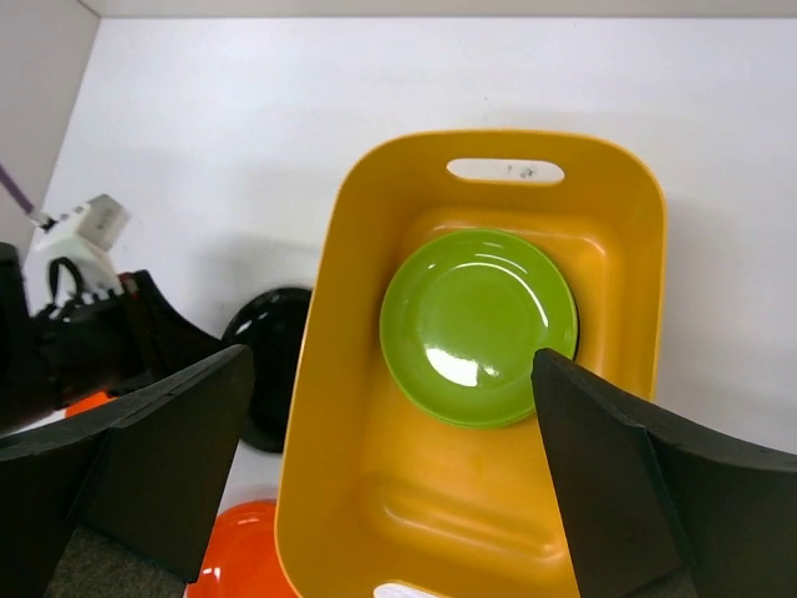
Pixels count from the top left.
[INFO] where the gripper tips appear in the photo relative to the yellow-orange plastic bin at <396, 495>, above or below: above
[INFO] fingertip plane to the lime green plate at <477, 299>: 16.5 centimetres
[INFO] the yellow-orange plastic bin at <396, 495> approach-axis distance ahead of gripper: 5.1 centimetres
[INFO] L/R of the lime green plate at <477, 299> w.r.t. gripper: right
